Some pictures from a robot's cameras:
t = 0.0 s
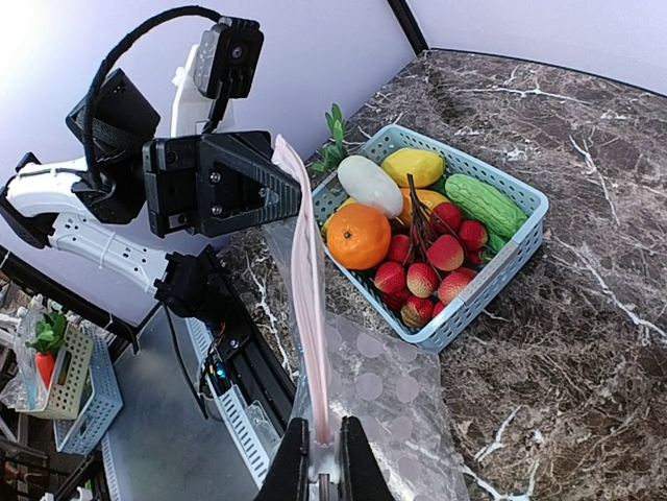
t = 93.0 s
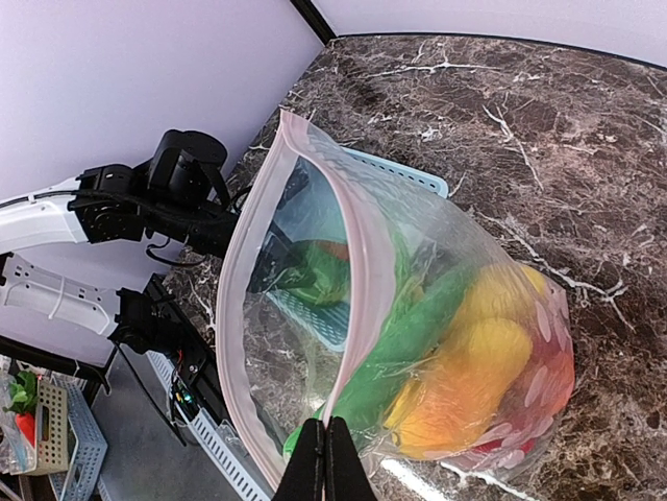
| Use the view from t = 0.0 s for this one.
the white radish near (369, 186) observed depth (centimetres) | 44 |
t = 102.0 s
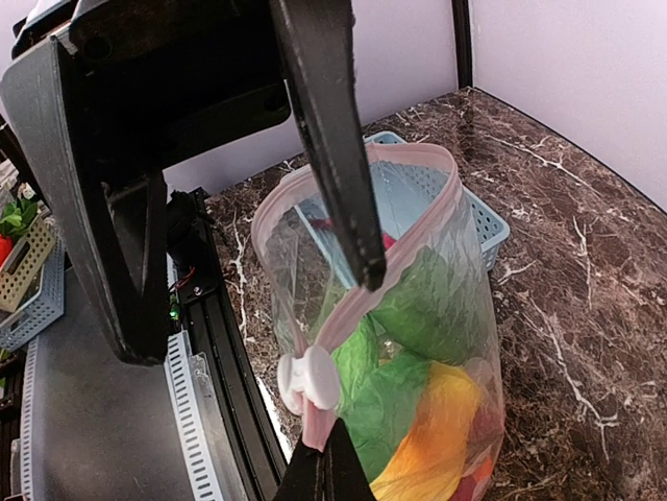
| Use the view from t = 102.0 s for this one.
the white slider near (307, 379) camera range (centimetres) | 8 |
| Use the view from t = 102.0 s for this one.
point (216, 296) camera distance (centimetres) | 54 |
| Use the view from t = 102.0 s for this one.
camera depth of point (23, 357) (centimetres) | 55 |
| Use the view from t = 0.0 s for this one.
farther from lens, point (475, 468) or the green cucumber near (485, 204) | green cucumber near (485, 204) |
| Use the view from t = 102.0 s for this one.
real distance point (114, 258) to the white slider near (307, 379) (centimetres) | 5 |
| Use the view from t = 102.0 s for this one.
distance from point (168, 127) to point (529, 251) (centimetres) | 50 |
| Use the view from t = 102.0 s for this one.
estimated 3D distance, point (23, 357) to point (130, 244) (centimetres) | 79 |
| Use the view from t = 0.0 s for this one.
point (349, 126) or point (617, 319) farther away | point (349, 126) |
